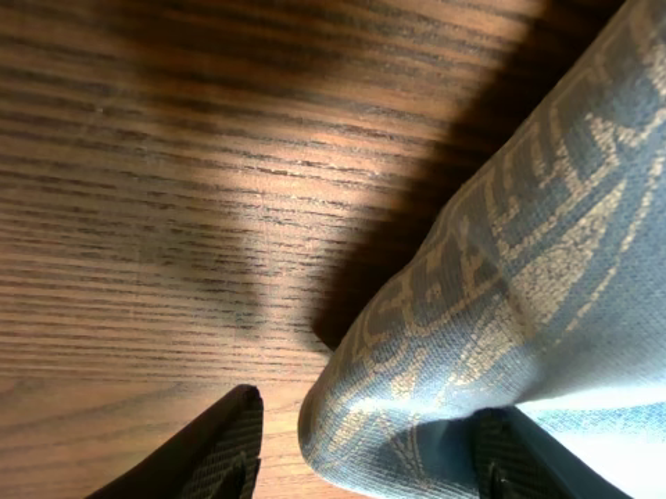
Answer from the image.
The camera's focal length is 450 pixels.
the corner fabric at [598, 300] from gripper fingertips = 5.1 cm
